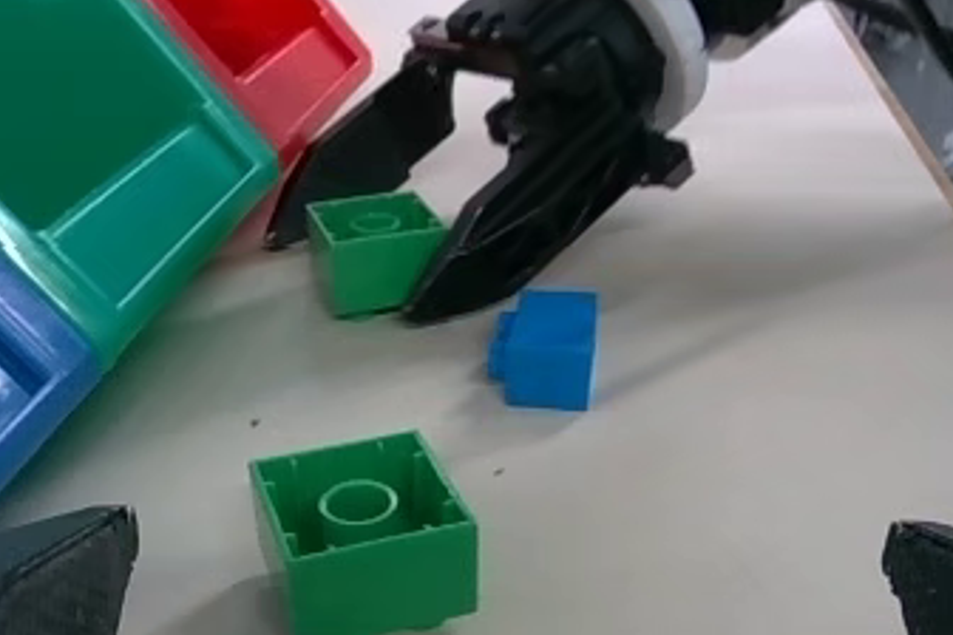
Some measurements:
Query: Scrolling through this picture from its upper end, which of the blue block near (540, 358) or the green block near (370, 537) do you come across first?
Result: the blue block
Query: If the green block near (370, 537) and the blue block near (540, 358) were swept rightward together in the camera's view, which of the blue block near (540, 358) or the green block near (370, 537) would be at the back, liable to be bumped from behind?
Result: the green block
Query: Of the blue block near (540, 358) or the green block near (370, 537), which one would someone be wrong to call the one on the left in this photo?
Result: the blue block
